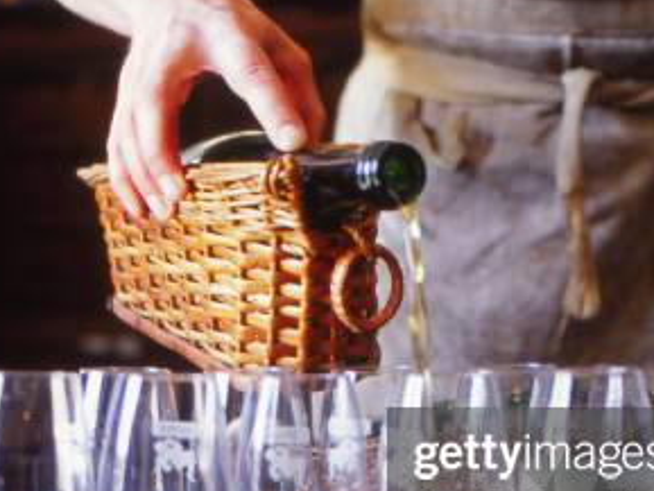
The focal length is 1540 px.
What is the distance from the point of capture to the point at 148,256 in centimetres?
141

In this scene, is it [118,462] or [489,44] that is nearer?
[118,462]

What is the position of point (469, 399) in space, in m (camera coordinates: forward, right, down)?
(1.09, 0.10, 0.11)

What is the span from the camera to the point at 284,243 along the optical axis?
3.92 ft

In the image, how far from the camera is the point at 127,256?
148 centimetres

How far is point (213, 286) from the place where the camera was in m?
1.27

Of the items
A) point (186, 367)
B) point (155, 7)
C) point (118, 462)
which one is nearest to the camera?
point (118, 462)

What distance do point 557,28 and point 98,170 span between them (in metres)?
0.61

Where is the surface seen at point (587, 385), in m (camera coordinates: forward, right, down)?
(1.10, 0.19, 0.10)

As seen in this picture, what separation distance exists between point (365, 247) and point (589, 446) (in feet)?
0.83

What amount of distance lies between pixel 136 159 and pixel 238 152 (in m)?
0.12

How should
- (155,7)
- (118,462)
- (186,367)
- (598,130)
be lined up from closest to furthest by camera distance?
(118,462) → (155,7) → (598,130) → (186,367)

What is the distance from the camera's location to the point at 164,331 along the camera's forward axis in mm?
1397

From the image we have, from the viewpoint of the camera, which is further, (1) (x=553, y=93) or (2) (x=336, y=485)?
(1) (x=553, y=93)

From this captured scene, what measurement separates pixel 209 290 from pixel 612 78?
0.73 m

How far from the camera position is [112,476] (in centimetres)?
100

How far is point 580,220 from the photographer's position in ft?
5.81

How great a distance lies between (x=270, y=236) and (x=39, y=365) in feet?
8.77

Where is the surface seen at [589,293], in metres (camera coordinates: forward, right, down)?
(1.77, 0.30, 0.05)

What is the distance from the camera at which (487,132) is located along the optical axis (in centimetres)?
180

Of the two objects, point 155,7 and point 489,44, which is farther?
point 489,44

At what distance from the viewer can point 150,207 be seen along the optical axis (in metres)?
1.35

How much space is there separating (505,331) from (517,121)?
245 mm
